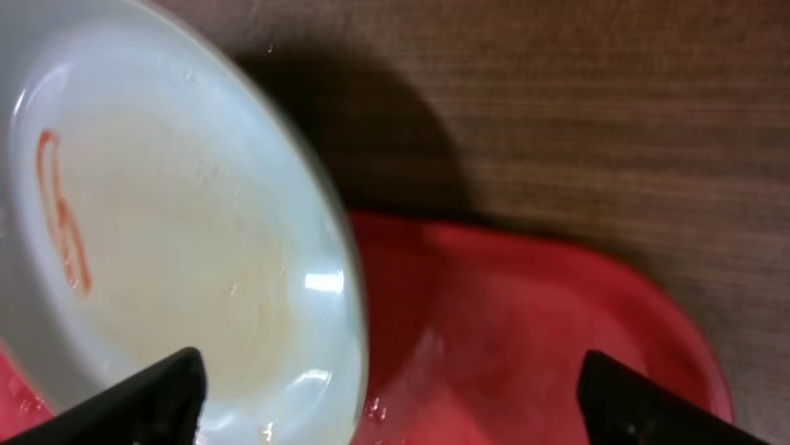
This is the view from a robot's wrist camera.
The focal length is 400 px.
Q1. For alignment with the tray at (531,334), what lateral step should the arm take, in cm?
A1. right 4.3 cm

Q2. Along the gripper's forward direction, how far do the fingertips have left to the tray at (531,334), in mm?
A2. 25 mm

